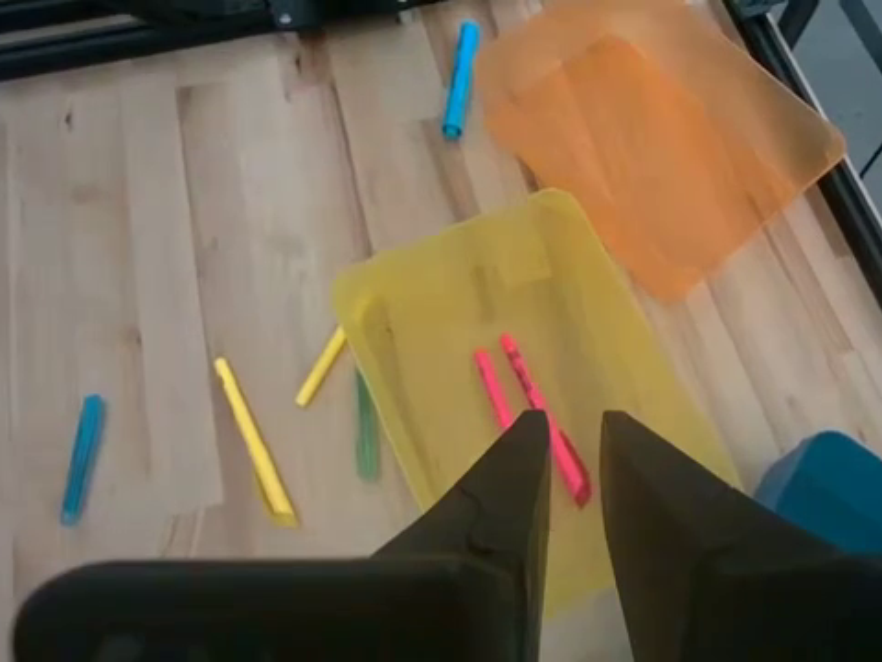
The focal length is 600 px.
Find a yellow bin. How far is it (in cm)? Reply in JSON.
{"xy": [517, 276], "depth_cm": 48.1}
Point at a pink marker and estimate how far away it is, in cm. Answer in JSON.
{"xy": [574, 475], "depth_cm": 42.2}
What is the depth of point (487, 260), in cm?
47.6
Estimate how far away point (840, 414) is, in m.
0.458
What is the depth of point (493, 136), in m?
0.525
